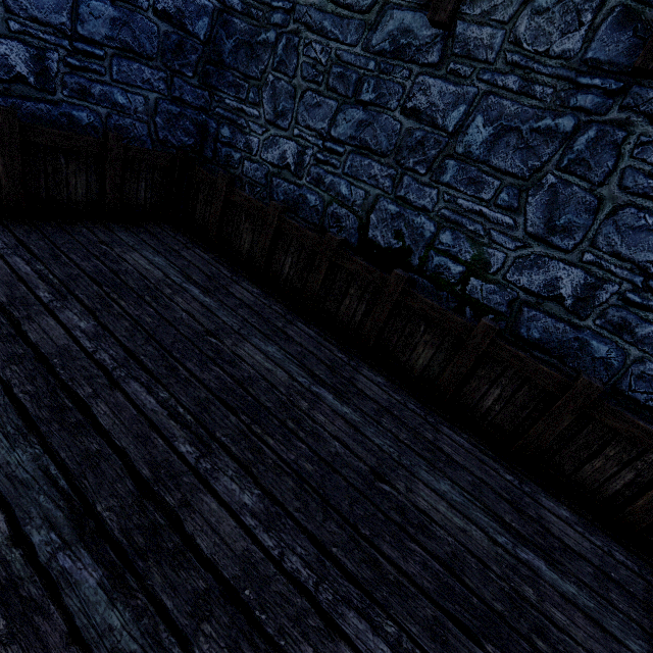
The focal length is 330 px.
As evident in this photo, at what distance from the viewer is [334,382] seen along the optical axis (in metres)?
3.29

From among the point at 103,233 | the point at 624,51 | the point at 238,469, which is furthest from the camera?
the point at 103,233

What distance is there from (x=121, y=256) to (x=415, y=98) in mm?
3685

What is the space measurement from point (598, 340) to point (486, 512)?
6.14 feet

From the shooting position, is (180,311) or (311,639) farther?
(180,311)

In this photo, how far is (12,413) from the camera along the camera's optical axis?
6.29 ft

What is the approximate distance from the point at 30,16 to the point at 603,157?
5.29m

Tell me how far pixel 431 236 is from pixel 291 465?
272cm

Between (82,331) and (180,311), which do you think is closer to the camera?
(82,331)

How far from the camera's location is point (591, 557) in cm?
259

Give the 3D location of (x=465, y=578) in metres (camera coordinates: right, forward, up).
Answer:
(0.89, 2.08, -1.60)

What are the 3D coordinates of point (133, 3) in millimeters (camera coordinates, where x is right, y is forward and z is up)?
(-2107, 3559, 3520)

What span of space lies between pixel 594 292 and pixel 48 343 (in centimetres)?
452

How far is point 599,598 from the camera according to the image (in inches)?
91.0

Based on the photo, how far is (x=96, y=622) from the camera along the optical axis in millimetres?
1349

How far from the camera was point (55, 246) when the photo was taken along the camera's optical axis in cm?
352

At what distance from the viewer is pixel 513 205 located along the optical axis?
10.2ft

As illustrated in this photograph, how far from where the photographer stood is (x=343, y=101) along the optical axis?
375 centimetres

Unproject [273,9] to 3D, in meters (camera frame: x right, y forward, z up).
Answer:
(-0.63, 3.94, 3.82)

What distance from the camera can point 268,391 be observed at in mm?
2842

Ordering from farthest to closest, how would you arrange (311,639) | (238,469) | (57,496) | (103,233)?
(103,233), (238,469), (57,496), (311,639)

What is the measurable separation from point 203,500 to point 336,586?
0.87 meters

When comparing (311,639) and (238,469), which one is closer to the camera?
(311,639)
